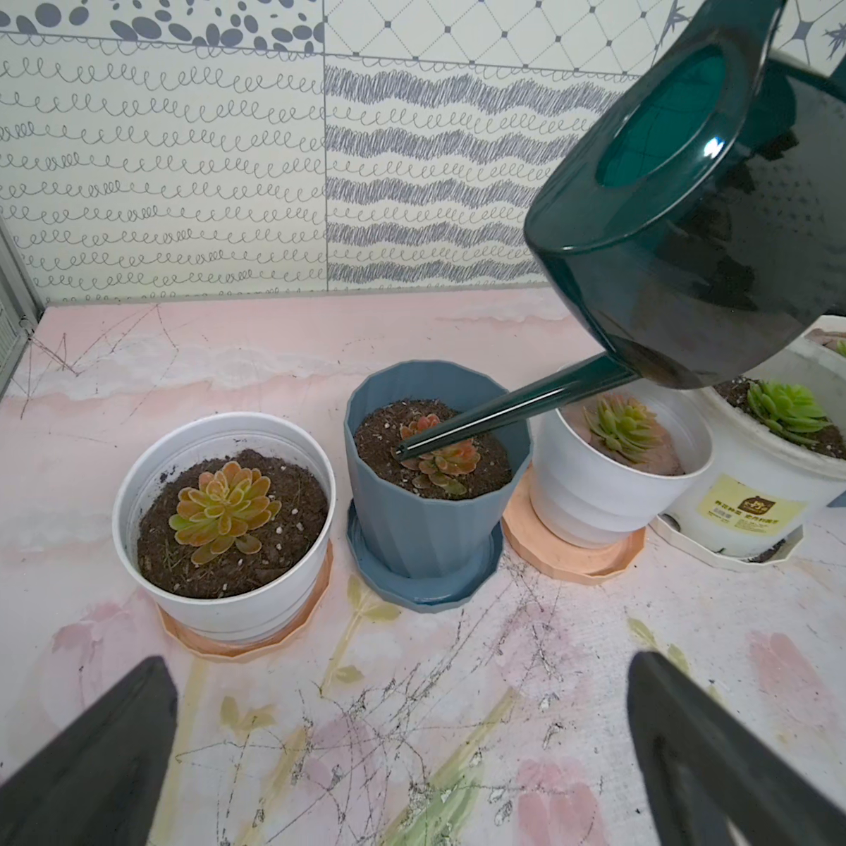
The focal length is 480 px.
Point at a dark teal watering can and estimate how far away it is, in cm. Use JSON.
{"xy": [708, 216], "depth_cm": 20.3}
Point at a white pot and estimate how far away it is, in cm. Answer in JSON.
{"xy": [243, 618], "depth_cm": 27.1}
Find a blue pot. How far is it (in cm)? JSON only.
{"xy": [426, 536], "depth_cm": 32.1}
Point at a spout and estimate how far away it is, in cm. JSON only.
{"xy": [548, 397], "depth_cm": 30.9}
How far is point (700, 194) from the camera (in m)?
0.199
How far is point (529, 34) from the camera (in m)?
0.552
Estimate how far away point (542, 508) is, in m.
0.421
